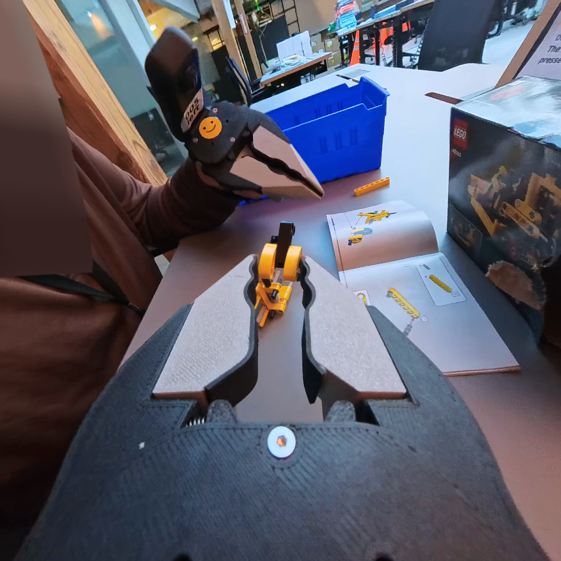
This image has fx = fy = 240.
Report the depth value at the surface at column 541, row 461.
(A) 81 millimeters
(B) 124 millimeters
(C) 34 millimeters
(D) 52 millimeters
B
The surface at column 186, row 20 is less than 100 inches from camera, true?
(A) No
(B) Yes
A
